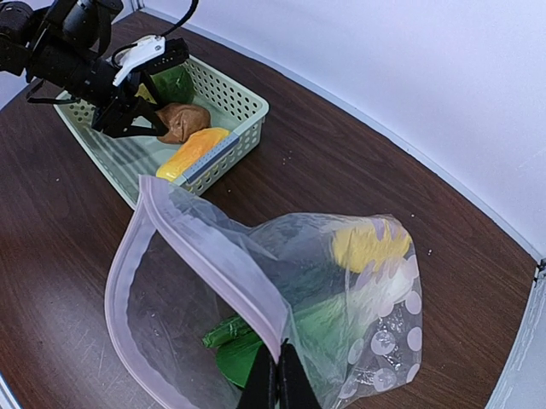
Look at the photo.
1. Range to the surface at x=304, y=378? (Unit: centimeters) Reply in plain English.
7 centimetres.
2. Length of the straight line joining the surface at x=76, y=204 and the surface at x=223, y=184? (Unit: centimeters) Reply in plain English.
Best guess: 23 centimetres.
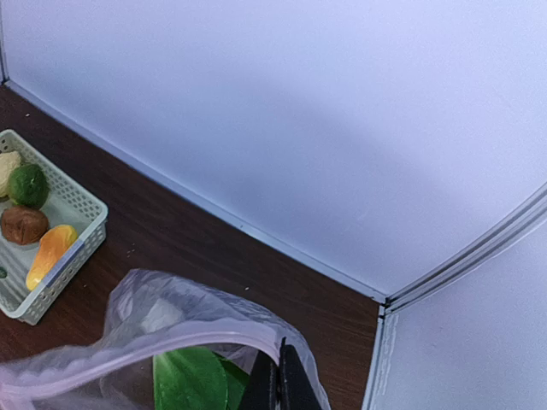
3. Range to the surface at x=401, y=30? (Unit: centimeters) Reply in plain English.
28 centimetres.
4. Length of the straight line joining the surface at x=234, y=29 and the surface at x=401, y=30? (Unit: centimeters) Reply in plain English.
Best guess: 21 centimetres.
